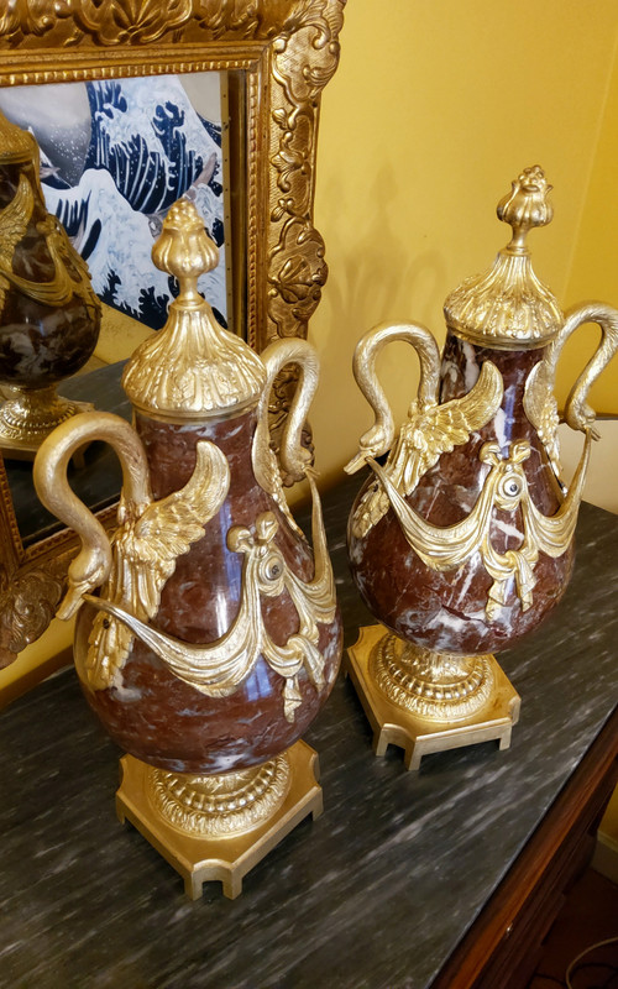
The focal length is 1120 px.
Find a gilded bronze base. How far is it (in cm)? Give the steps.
Location: (210, 810)
Edges: (121, 822), (321, 800)
Apparent size = sqrt((321 - 121)^2 + (822 - 800)^2) = 201 px
Actual size ≈ 14.8 cm
Distance = focal length * actual size / apparent size = 1120 * 14.8 / 201 = 82.5 cm
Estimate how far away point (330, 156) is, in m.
1.005
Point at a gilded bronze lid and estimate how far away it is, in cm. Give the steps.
Location: (192, 338)
Edges: (179, 199), (197, 417)
Apparent size = sqrt((197 - 179)^2 + (417 - 199)^2) = 219 px
Actual size ≈ 12.7 cm
Distance = focal length * actual size / apparent size = 1120 * 12.7 / 219 = 64.9 cm
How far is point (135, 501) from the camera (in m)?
0.695
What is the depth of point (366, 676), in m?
0.961
